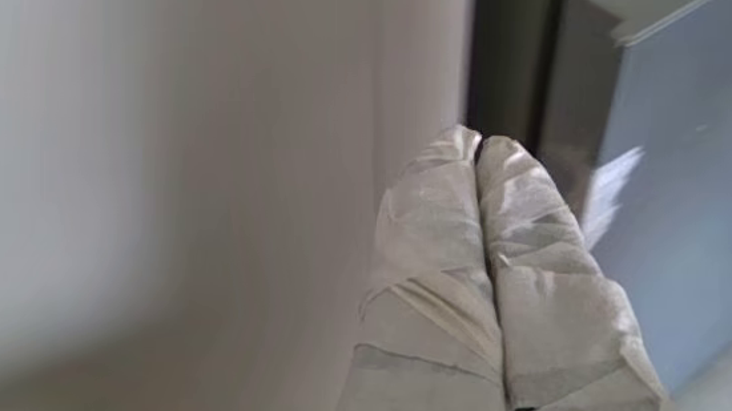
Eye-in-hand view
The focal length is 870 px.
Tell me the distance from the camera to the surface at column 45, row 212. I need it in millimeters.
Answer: 341 mm
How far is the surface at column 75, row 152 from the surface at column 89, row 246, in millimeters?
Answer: 50 mm
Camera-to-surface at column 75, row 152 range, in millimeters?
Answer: 335 mm
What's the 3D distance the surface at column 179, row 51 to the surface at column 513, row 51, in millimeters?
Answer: 218 mm
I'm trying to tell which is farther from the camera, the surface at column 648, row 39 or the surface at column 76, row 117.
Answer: The surface at column 648, row 39
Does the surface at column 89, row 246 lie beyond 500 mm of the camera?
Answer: No
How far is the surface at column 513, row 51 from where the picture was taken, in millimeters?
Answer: 490 mm
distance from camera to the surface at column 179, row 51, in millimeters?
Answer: 340 mm
